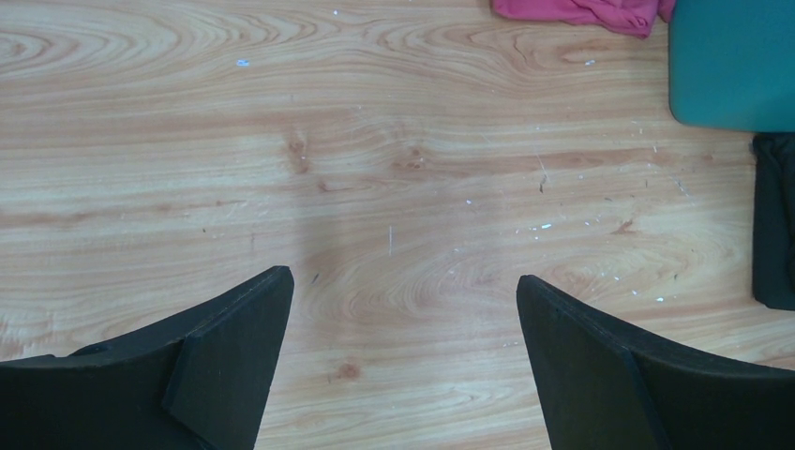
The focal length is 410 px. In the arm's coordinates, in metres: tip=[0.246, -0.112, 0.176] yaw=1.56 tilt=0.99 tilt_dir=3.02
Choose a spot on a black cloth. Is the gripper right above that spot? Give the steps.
Black cloth: pixel (773, 145)
Going straight down, the gripper lands at: (368, 274)
Gap right in the image: about 0.366 m
Gap up in the image: about 0.125 m
Image right, in the arm's axes = (cos(yaw), sin(yaw)) = (cos(1.56), sin(1.56)) = (0.011, 1.000)
Image up, in the arm's axes = (-sin(yaw), cos(yaw)) = (-1.000, 0.011)
Move = gap right * image right + gap up * image up = 0.366 * (0.011, 1.000) + 0.125 * (-1.000, 0.011) = (-0.121, 0.367) m
Target = tip + move = (0.246, -0.112) + (-0.121, 0.367) = (0.125, 0.255) m
Distance to move = sqrt((-0.121)^2 + 0.367^2) = 0.386 m
Lined up (within 0.02 m)? 0.386 >= 0.02, so no
